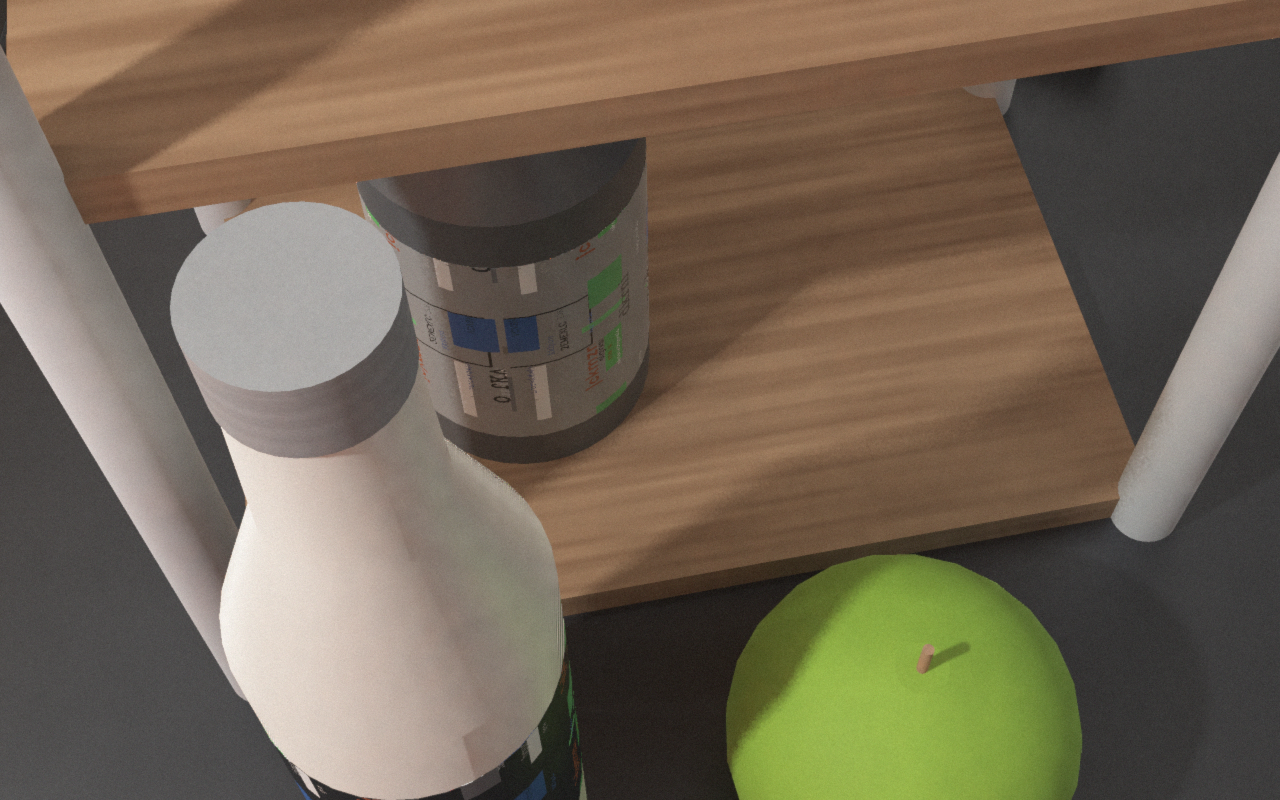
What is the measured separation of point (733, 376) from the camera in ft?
1.53

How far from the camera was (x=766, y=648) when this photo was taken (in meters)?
0.37

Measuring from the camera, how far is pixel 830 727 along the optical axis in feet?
1.15

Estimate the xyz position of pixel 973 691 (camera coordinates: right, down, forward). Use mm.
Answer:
(71, 62, 350)

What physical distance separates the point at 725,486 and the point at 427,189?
131 mm

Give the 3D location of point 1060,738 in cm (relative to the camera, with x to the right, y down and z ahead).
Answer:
(9.1, 7.3, 35.8)

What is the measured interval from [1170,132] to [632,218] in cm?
22.0

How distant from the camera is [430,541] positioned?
0.835 ft

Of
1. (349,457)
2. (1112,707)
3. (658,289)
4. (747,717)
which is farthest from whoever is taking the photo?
(658,289)

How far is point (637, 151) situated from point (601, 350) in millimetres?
62

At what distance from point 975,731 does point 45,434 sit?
0.28m

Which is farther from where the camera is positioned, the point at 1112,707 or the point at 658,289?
the point at 658,289

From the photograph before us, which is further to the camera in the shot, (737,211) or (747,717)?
(737,211)

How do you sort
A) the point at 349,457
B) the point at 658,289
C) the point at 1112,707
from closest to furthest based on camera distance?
the point at 349,457 < the point at 1112,707 < the point at 658,289

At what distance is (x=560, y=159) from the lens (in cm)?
36.0

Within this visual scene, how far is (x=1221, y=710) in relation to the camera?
0.42m

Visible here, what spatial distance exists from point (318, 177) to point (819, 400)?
21.7 cm

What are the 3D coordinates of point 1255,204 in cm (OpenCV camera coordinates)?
(12.8, -4.1, 34.3)

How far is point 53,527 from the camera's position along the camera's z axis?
0.46m

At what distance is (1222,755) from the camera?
0.42 metres

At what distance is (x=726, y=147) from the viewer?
51.0 cm

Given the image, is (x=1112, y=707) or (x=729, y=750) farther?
(x=1112, y=707)

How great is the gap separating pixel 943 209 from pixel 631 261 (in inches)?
5.23
